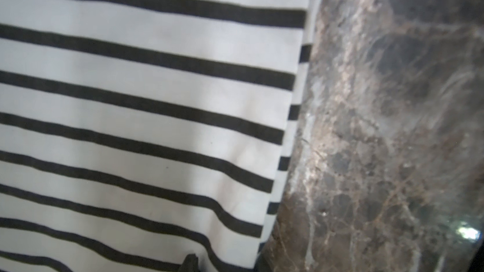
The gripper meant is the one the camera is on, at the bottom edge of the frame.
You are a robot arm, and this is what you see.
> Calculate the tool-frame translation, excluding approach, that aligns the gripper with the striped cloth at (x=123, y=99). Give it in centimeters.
left 4.2 cm; up 7.0 cm
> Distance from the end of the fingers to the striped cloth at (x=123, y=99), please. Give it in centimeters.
approx. 8.4 cm
